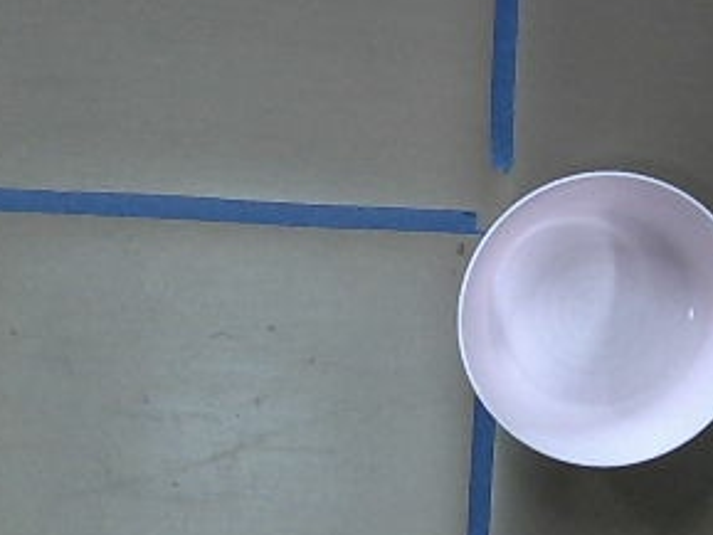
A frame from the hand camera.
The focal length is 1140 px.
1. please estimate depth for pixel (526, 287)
491 mm
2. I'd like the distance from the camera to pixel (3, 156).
514 mm
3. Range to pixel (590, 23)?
481 mm
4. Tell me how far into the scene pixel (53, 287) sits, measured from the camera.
516 mm
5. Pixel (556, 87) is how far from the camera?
485 mm
